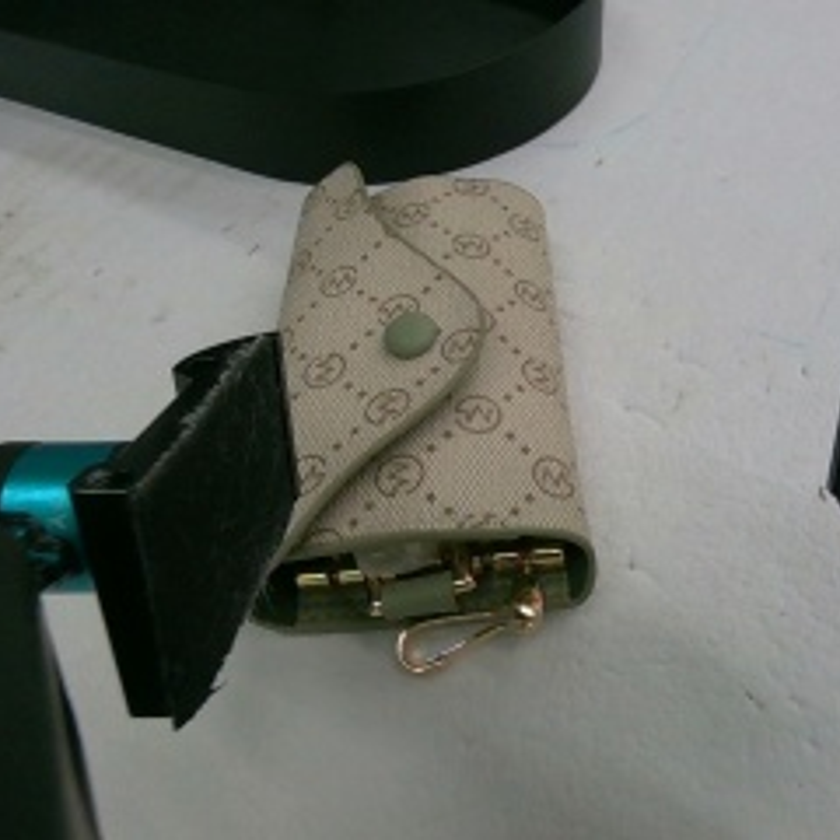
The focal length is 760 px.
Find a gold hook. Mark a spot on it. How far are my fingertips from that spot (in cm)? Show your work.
Where the fingertips would meet: at (563, 463), depth ≈ 11.2 cm
Gold hook: at (516, 617), depth ≈ 13.5 cm
Forward = object depth − fingertip depth = 13.5 − 11.2 = 2.3 cm
Right of the fingertips ≈ -0.6 cm
Down from the fingertips ≈ 2.9 cm
Total distance = √(forward² + right² + down²) = √(2.3² + (-0.6)² + 2.9²) = 3.7 cm
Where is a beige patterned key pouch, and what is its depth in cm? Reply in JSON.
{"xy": [439, 516], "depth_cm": 12.5}
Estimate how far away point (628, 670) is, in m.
0.132
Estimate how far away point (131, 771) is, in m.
0.126
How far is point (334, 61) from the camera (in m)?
0.279
